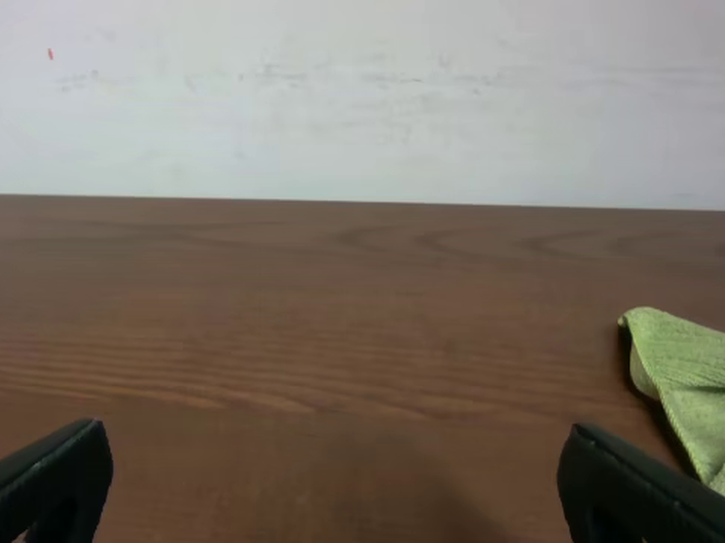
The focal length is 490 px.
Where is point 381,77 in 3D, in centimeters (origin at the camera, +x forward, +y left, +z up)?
(57.6, -2.1, 22.7)

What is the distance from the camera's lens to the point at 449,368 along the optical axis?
1.188 feet

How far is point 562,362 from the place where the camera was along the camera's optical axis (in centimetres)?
37.3

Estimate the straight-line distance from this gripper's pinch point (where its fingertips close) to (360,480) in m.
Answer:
0.203

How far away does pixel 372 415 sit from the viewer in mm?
322

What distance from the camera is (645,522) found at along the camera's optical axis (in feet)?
0.242

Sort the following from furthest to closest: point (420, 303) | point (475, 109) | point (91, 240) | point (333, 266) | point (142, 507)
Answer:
1. point (475, 109)
2. point (91, 240)
3. point (333, 266)
4. point (420, 303)
5. point (142, 507)

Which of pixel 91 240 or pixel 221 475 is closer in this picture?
pixel 221 475

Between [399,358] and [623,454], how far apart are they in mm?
294

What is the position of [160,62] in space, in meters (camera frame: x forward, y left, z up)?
(0.573, 0.243, 0.252)

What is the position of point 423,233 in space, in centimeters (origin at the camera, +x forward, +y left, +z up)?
(55.4, -6.7, 4.3)

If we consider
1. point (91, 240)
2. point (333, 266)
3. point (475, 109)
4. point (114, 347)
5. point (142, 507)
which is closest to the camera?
point (142, 507)

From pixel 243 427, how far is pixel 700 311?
1.280 feet

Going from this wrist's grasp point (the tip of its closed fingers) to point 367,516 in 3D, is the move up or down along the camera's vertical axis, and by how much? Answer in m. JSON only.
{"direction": "down", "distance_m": 0.097}

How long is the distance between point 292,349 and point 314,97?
1.126ft

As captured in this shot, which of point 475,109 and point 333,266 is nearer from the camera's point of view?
point 333,266

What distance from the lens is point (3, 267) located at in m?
0.468

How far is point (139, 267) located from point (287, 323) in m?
0.181

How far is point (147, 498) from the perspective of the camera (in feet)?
0.861

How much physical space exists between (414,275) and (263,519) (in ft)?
0.898

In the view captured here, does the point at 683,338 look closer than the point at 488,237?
Yes

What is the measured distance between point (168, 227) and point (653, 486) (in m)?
0.557

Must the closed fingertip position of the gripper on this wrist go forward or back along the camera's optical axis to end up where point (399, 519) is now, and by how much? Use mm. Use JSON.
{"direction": "forward", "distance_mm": 165}

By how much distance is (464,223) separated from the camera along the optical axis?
0.575 metres

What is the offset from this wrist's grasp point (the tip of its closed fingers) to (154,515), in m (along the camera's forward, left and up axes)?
(0.160, 0.105, -0.097)

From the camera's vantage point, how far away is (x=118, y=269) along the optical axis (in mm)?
471

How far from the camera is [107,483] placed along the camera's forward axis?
0.094 m
